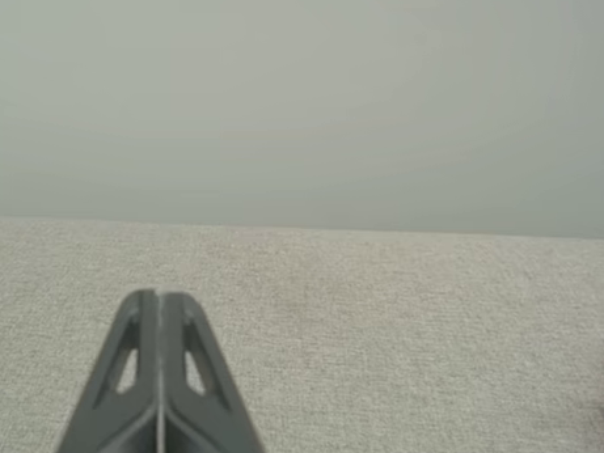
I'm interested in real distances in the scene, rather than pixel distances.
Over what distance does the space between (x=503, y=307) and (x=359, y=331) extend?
9.3 cm

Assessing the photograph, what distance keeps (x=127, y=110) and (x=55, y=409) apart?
0.445 metres

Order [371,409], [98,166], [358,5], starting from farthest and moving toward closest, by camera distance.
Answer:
[98,166] > [358,5] > [371,409]

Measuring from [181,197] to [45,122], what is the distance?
0.172 metres

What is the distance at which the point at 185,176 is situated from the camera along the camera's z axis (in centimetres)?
70.6

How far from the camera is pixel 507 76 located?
673 mm

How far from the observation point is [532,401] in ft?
1.095

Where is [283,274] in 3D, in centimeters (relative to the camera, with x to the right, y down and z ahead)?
(-1.3, 3.0, 41.7)

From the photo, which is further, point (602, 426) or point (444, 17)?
point (444, 17)

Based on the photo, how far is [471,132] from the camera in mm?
698

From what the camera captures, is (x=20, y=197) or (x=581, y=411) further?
(x=20, y=197)

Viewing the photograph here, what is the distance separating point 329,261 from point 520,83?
333 millimetres

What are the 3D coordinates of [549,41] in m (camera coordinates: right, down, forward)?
(0.216, -0.167, 0.658)

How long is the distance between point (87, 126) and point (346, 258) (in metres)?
0.367

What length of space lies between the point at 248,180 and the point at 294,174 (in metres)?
0.049

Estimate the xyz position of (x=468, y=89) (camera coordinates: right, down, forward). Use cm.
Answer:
(15.1, -13.0, 67.7)

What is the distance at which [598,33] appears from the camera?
658 mm

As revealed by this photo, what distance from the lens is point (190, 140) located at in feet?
2.255

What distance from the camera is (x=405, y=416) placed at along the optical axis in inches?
12.23

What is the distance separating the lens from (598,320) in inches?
16.01

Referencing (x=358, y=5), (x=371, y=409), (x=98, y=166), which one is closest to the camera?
(x=371, y=409)

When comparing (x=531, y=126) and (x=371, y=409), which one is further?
(x=531, y=126)

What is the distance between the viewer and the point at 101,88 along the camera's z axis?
0.656m
